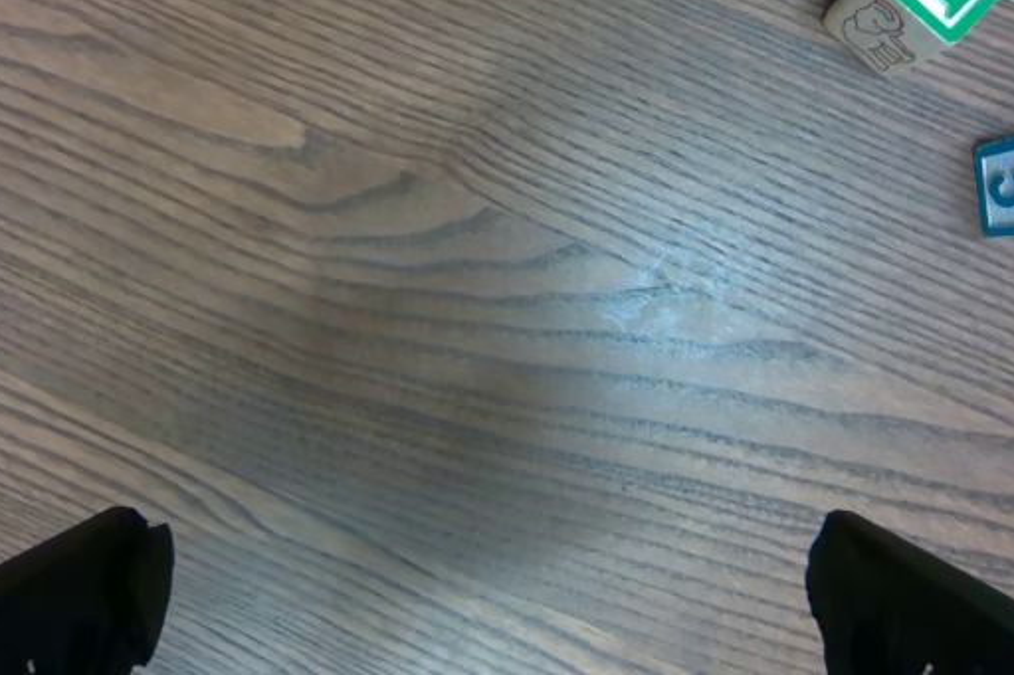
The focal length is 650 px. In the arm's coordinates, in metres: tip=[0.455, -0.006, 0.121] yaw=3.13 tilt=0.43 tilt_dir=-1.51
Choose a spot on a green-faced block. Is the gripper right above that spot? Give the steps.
Green-faced block: pixel (923, 2)
Where the gripper would land: (475, 409)
Gap right in the image ≈ 0.124 m
Gap up in the image ≈ 0.121 m
Image right, in the arm's axes = (cos(yaw), sin(yaw)) = (cos(3.13), sin(3.13)) = (-1.000, 0.012)
Image up, in the arm's axes = (-sin(yaw), cos(yaw)) = (-0.012, -1.000)
Move = gap right * image right + gap up * image up = 0.124 * (-1.000, 0.012) + 0.121 * (-0.012, -1.000) = (-0.125, -0.120) m
Goal = tip + move = (0.455, -0.006) + (-0.125, -0.120) = (0.330, -0.126) m
Length of the move = sqrt((-0.125)^2 + (-0.120)^2) = 0.173 m
Lined up (within 0.02 m)? 0.173 >= 0.02, so no
